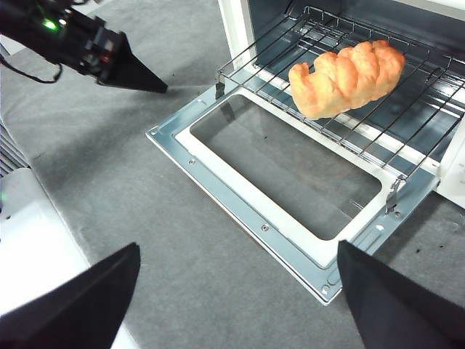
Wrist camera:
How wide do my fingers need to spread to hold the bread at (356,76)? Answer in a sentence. That'd be about 57 mm.
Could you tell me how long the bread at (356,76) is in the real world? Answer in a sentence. I'd put the bread at (356,76) at 105 mm.
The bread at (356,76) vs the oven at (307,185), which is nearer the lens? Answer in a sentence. The bread is nearer the lens.
